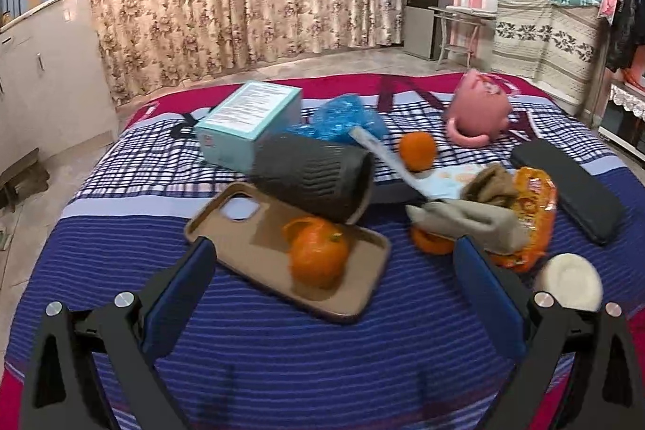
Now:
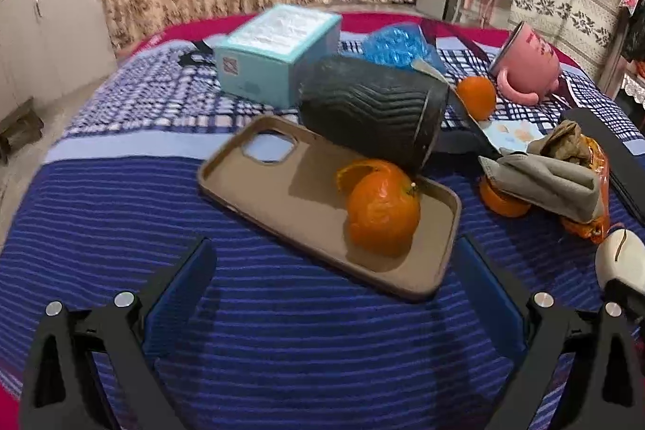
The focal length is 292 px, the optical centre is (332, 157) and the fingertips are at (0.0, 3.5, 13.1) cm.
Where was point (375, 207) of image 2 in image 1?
[306, 253]
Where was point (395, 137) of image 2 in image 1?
[318, 200]
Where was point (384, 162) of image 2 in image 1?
[316, 218]
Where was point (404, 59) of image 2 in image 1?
[344, 128]
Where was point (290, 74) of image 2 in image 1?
[254, 148]
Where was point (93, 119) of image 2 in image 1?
[101, 183]
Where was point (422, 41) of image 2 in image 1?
[365, 107]
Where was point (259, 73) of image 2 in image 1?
[230, 147]
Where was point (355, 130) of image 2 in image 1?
[292, 195]
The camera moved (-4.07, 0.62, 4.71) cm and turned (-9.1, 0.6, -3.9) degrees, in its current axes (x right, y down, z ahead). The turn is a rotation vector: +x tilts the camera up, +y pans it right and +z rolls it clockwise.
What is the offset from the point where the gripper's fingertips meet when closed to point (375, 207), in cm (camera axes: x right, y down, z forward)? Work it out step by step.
Match in image 1: (306, 253)
Lens distortion: small
Without the rotation = (306, 253) rotated by (9.1, -0.6, 3.9) degrees = (299, 202)
Disparity in x = 299 - 375 = -76 px
Pixels from centre = 299 - 332 = -33 px
Depth = (focal length * move right - pixels from centre * move ahead) / disparity = (292 * (-4.07) - (-33) * 4.71) / (-76) = (-1188.44 - (-155.43)) / (-76) = -1033.01 / (-76) = 13.6 cm
Right of the camera = (x - centre x) * depth / focal length = (375 - 332) * 13.6 / 292 = 2.0 cm
Down from the camera = (y - centre y) * depth / focal length = (207 - 157) * 13.6 / 292 = 2.3 cm
Offset = (right, down, depth) - fingertips = (2.0, 2.3, 13.6) - (0.0, 3.5, 13.1) = (2.0, -1.2, 0.5) cm
Would the fingertips close on that exact spot? maybe
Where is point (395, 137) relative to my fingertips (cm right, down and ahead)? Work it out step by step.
Match in image 1: (318, 200)
Lens distortion: small
Without the rotation = (318, 200) rotated by (9.1, -0.6, 3.9) degrees = (314, 152)
Disparity in x = 314 - 395 = -81 px
Pixels from centre = 314 - 332 = -18 px
Depth = (focal length * move right - pixels from centre * move ahead) / disparity = (292 * (-4.07) - (-18) * 4.71) / (-81) = (-1188.44 - (-84.78)) / (-81) = -1103.66 / (-81) = 13.6 cm
Right of the camera = (x - centre x) * depth / focal length = (395 - 332) * 13.6 / 292 = 2.9 cm
Down from the camera = (y - centre y) * depth / focal length = (137 - 157) * 13.6 / 292 = -0.9 cm
Offset = (right, down, depth) - fingertips = (2.9, -0.9, 13.6) - (0.0, 3.5, 13.1) = (2.9, -4.4, 0.5) cm
Would the fingertips close on that exact spot? no
